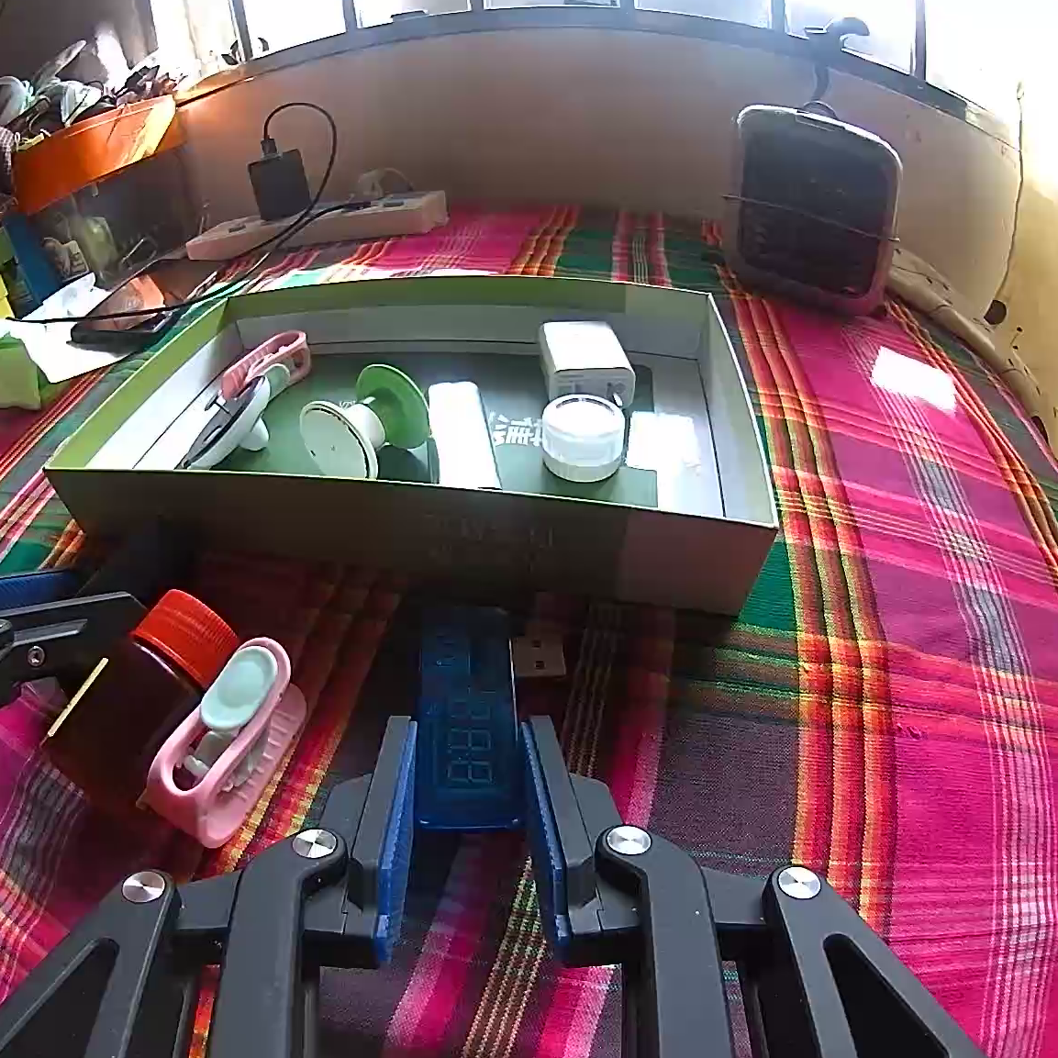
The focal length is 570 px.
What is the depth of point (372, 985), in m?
0.10
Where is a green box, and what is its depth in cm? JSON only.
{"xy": [683, 529], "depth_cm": 12.6}
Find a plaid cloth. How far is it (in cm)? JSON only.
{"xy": [927, 712], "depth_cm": 11.8}
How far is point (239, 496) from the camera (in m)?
0.15
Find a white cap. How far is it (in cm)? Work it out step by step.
Position in the image: (581, 426)
Endpoints: (542, 438), (624, 438)
Span in pixels = 624 − 542 = 82 px
Physical span ≈ 2.7 cm
Distance from the camera = focal length × physical span / span in pixels = 570 × 2.7 / 82 = 18.8 cm
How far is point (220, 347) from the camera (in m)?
0.26
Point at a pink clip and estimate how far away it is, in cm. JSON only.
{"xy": [290, 347], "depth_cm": 23.2}
